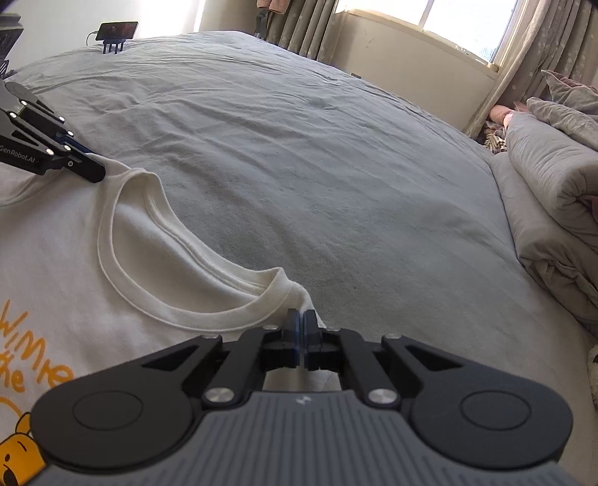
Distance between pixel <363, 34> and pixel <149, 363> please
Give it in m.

approximately 2.424 m

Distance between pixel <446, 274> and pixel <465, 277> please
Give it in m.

approximately 0.029 m

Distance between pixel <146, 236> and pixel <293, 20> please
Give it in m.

approximately 2.453 m

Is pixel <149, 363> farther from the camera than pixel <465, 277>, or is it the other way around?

pixel <465, 277>

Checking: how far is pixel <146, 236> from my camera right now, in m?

approximately 0.164 m

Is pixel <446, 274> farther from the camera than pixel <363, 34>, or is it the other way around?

pixel <363, 34>

